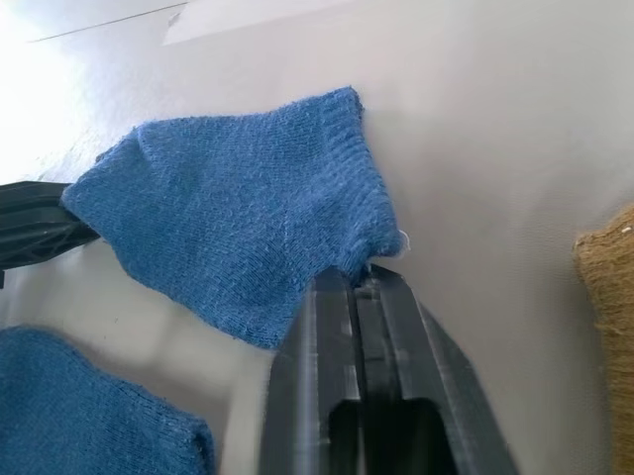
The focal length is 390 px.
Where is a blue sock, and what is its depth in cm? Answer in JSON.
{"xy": [223, 212], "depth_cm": 13.0}
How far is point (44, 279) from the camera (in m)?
0.200
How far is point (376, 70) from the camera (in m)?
0.154
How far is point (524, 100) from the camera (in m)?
0.125
